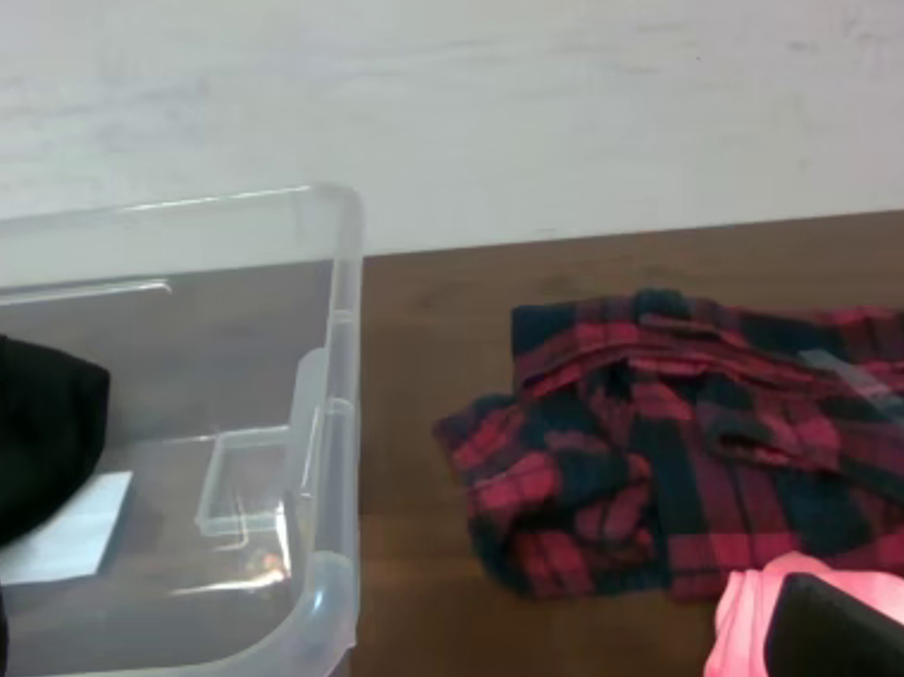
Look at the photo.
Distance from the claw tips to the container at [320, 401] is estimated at 130 millimetres.
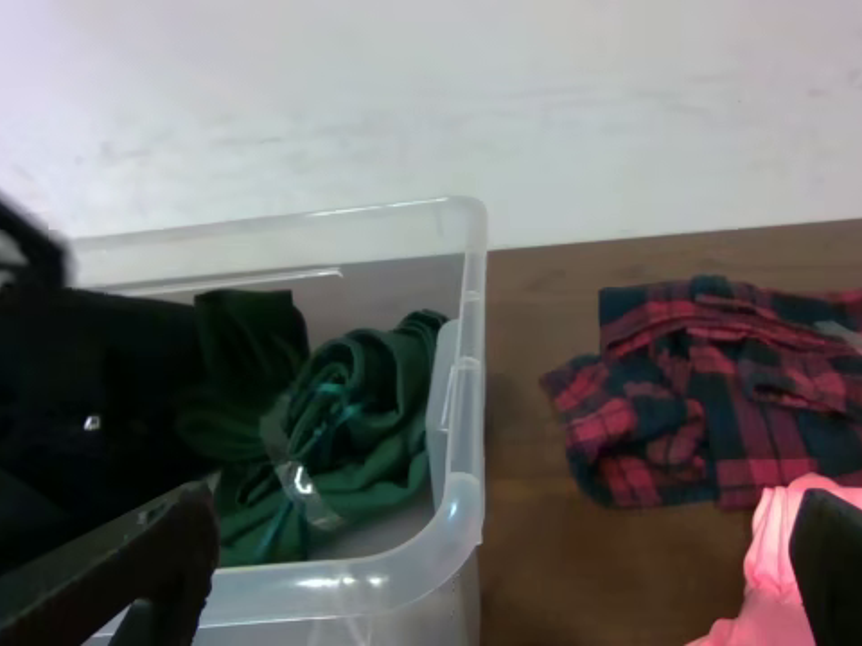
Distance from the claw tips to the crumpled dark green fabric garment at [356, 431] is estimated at 186 millimetres.
